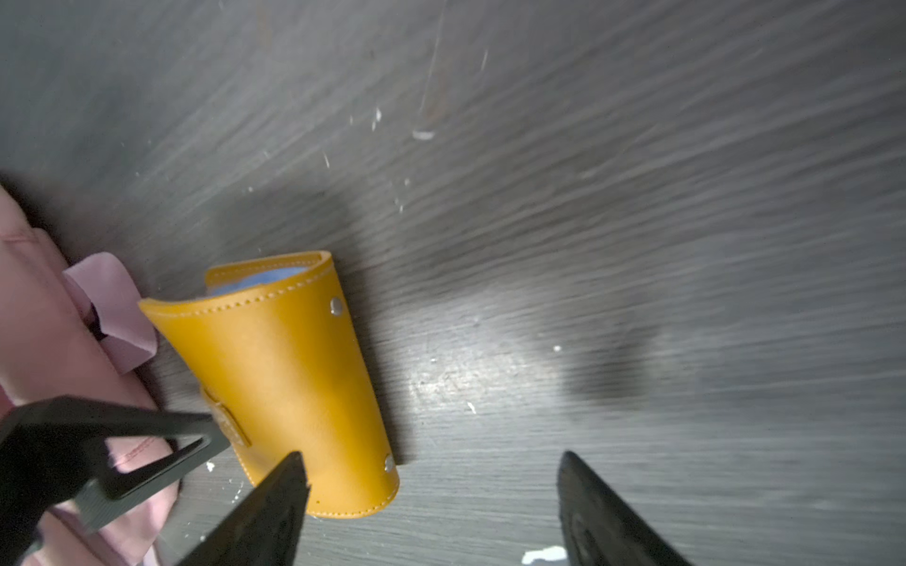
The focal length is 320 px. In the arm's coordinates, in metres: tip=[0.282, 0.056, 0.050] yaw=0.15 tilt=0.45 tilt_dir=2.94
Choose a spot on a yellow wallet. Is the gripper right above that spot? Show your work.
Yellow wallet: pixel (265, 343)
Going straight down, the gripper lands at: (468, 392)
Gap right in the picture ≈ -0.061 m
Gap up in the picture ≈ 0.026 m
Picture right, in the arm's axes = (cos(yaw), sin(yaw)) = (cos(0.15), sin(0.15)) = (0.989, 0.149)
Picture up, in the arm's axes = (-sin(yaw), cos(yaw)) = (-0.149, 0.989)
Move = gap right · picture right + gap up · picture up = -0.061 · (0.989, 0.149) + 0.026 · (-0.149, 0.989) = (-0.064, 0.017) m
Target = tip + move = (0.282, 0.056) + (-0.064, 0.017) = (0.218, 0.073) m
Length of the move = √((-0.064)² + 0.017²) = 0.066 m
Lined up (within 0.02 m)? 0.066 ≥ 0.02, so no
